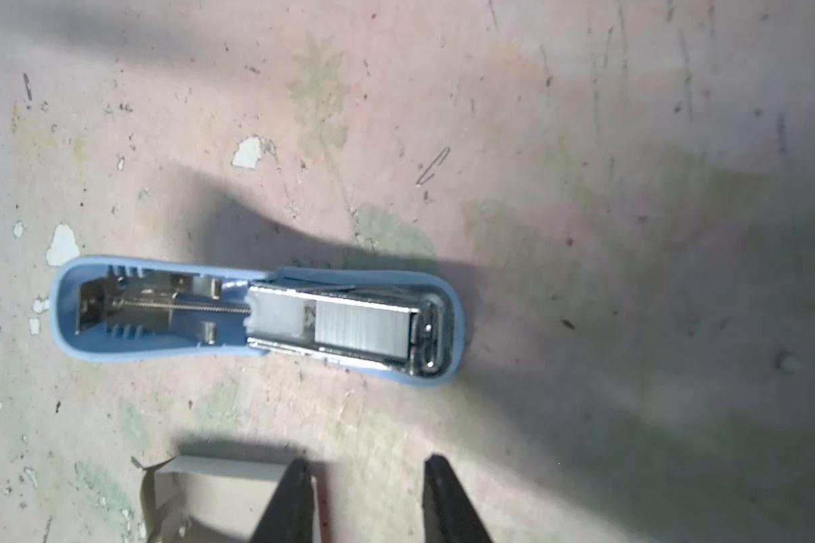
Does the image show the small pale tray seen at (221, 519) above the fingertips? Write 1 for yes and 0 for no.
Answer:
0
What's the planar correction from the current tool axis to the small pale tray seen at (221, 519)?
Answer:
left by 4.7 centimetres, then down by 6.9 centimetres
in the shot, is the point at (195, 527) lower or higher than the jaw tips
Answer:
lower
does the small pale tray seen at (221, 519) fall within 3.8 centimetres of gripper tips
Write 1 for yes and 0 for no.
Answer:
0
